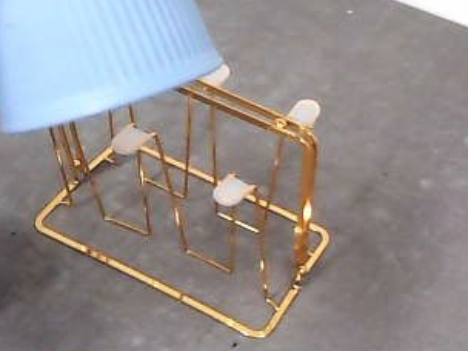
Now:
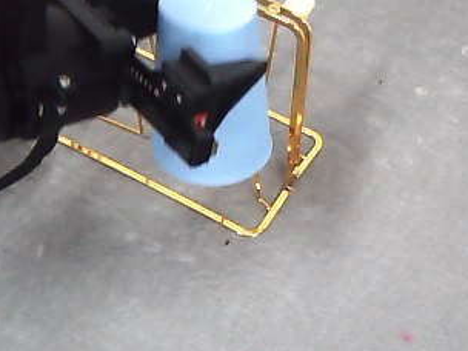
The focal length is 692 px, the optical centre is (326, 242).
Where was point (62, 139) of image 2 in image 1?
[70, 242]
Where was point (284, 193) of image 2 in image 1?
[291, 292]
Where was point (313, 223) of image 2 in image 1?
[321, 323]
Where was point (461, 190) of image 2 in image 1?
out of view
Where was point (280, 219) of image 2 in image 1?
[288, 319]
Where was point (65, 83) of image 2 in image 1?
moved
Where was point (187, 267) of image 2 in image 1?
out of view
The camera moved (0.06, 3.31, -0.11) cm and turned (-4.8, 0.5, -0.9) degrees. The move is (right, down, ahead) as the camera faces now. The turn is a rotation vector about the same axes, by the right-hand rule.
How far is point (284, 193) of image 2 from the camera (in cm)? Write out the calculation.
In image 1: (291, 292)
Lens distortion: small
Without the rotation = (291, 292) rotated by (4.8, -0.5, 0.9) degrees = (285, 233)
Disparity in y = 233 - 193 = 40 px
Pixels from centre = 233 - 242 = -9 px
Depth = (focal length * move down - pixels from centre * move ahead) / disparity = (692 * 3.31 - (-9) * (-0.11)) / 40 = (2290.52 - 0.99) / 40 = 2289.53 / 40 = 57.2 cm
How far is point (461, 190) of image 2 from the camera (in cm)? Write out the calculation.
In image 1: out of view, so can't triangulate
Depth by eye ~ 60.1 cm
